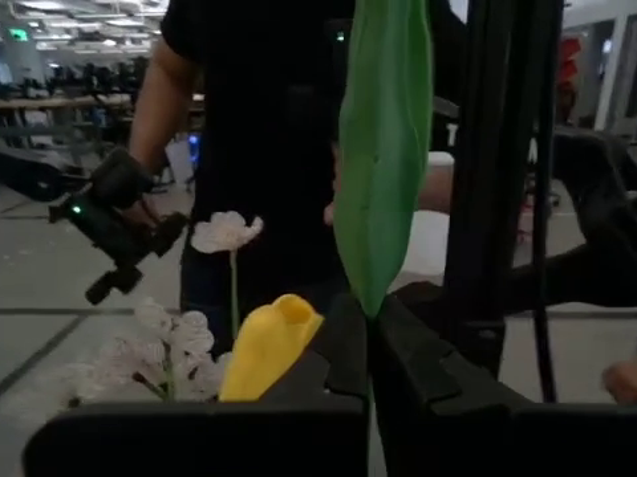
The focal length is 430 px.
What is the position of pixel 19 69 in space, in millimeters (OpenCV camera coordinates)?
(-3196, -1809, 4696)

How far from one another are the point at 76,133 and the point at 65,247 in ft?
6.362

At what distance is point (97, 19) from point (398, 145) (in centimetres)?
558.0

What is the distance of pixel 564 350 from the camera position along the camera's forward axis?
196.2cm

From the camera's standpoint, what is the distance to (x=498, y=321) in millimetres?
187

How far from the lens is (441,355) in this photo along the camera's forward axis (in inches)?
2.80

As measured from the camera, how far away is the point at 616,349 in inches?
76.32

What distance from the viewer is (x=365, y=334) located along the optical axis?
8.3 centimetres

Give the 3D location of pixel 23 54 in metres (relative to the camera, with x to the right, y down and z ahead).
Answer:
(-3.136, -1.954, 4.669)

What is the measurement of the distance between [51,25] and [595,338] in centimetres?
562.3

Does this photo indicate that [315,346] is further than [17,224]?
No

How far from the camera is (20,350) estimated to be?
2108 mm

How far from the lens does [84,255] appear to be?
322.5 centimetres

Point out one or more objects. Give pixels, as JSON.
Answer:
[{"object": "yellow tulip", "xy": [267, 347]}]

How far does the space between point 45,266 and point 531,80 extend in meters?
3.494

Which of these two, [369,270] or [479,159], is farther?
[479,159]

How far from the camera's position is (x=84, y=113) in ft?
15.388

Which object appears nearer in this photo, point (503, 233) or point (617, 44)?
point (503, 233)
